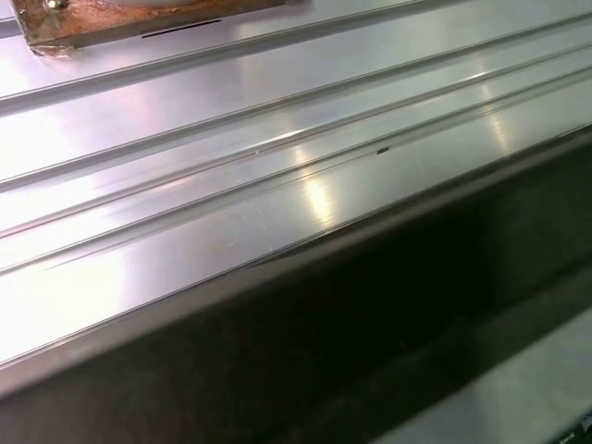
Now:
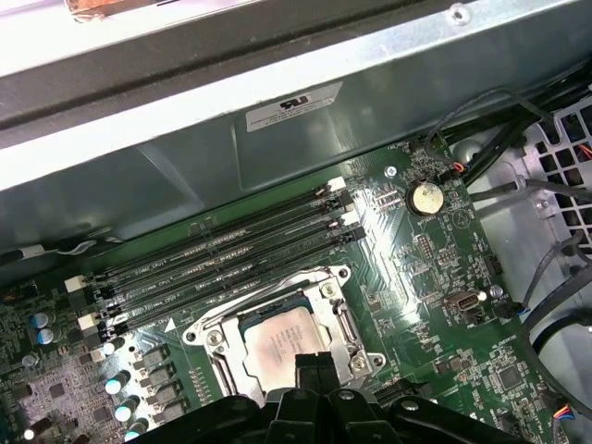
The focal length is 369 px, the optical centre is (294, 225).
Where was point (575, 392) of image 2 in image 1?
out of view
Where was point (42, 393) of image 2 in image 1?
out of view
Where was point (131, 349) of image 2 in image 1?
out of view
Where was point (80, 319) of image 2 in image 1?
out of view
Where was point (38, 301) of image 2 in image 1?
out of view
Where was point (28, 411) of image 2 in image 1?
out of view
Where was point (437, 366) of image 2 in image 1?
out of view
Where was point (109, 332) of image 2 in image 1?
out of view
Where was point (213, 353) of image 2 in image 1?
out of view
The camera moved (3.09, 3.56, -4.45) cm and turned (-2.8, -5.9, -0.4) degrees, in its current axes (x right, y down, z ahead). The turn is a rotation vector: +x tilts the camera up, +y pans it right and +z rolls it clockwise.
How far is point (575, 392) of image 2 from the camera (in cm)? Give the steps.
In image 1: out of view, so can't triangulate
Depth: about 24.4 cm
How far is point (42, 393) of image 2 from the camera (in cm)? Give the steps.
In image 1: out of view, so can't triangulate
Depth: about 19.3 cm
